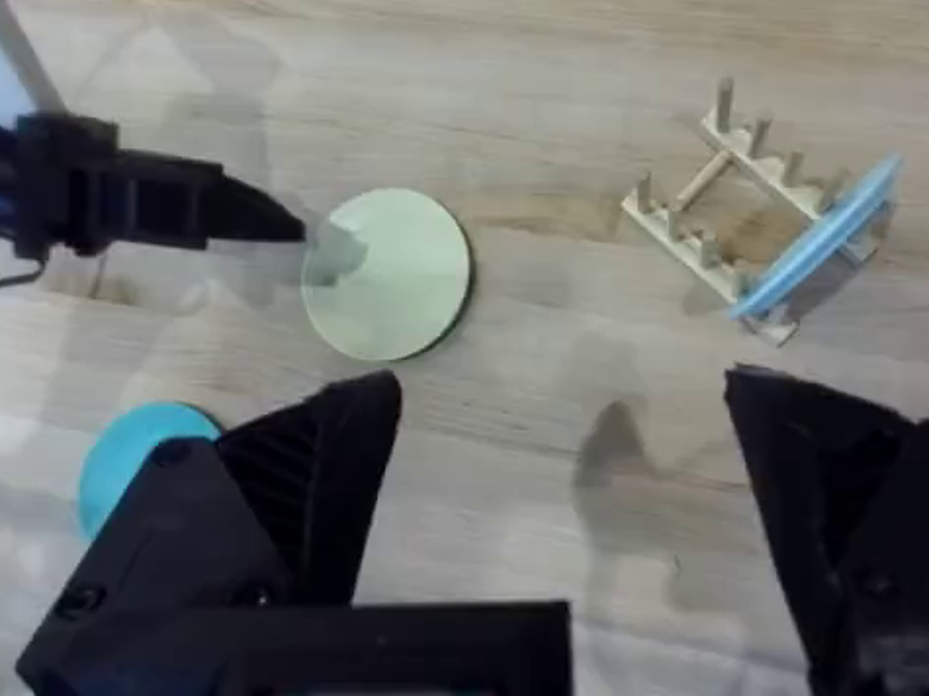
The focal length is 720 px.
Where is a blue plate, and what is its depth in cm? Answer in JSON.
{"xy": [151, 423], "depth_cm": 48.2}
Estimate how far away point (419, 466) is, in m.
0.448
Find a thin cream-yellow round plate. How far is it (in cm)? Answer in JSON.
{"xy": [386, 268], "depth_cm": 47.3}
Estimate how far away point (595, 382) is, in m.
0.435
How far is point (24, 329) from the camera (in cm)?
51.9
